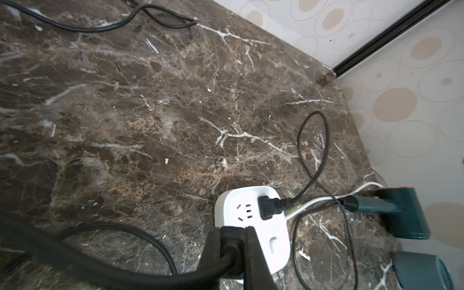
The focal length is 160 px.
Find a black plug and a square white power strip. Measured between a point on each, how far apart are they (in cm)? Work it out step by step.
Black plug: at (232, 242), depth ≈ 7.9 cm
Square white power strip: at (241, 207), depth ≈ 20.1 cm
Difference across the image ≈ 3.1 cm
Depth difference = 20.1 − 7.9 = 12.2 cm
Straight-line distance = √(difference across the image² + depth difference²) = √(3.1² + 12.2²) = 12.6 cm
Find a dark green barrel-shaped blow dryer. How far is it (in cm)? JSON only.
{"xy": [402, 213], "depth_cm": 39.4}
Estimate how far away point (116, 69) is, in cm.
21.1
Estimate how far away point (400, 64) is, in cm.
52.1
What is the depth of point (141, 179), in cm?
18.4
